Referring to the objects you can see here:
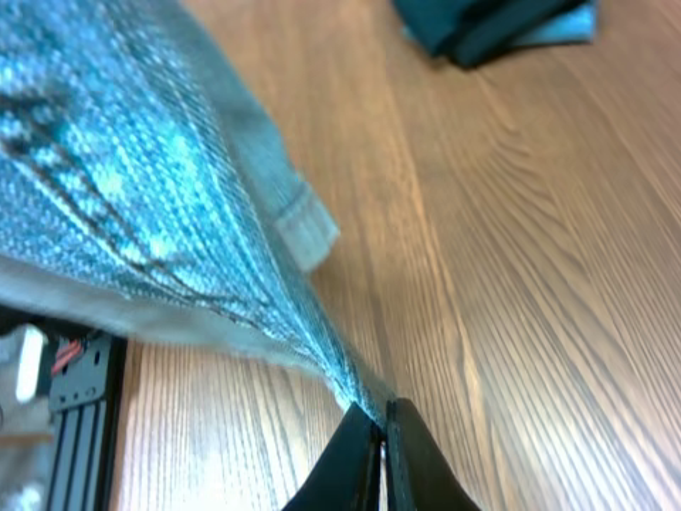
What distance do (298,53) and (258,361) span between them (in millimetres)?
472

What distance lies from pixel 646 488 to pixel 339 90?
1.812 ft

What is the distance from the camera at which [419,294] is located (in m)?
0.45

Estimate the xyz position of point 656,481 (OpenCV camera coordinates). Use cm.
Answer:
(22.6, 16.3, 30.9)

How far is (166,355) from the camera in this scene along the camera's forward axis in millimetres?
516

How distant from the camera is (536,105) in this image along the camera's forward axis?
502 mm

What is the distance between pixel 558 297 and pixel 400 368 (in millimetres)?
155

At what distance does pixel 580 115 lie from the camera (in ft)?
1.56

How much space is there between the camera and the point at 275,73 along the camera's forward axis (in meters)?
0.70

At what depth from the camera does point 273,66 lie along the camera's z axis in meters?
0.71

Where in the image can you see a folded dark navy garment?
(491, 22)

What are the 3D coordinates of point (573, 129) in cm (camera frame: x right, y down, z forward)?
(25.1, -13.5, 47.2)

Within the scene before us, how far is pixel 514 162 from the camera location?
478mm

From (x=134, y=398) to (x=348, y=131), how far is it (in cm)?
39.0

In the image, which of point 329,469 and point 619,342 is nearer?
point 329,469

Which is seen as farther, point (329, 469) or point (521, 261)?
point (521, 261)

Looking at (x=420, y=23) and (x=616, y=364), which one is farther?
(x=420, y=23)

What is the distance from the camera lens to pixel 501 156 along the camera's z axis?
1.596ft
